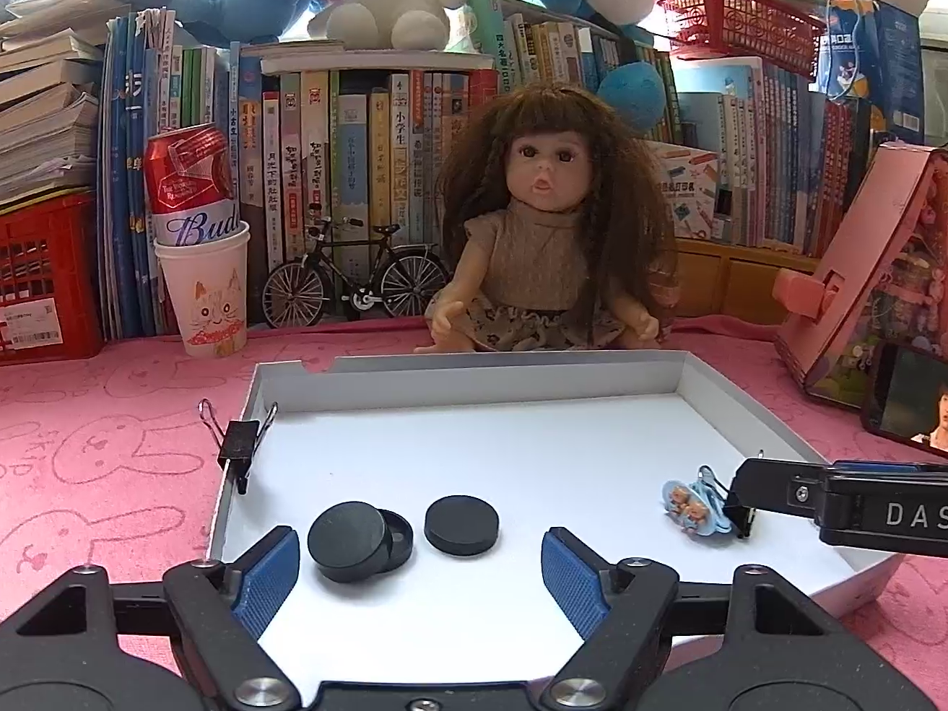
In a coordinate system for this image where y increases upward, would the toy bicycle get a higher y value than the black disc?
Yes.
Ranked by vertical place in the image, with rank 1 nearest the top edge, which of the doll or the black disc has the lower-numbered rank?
The doll.
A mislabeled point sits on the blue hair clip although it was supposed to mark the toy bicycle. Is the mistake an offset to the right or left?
Right.
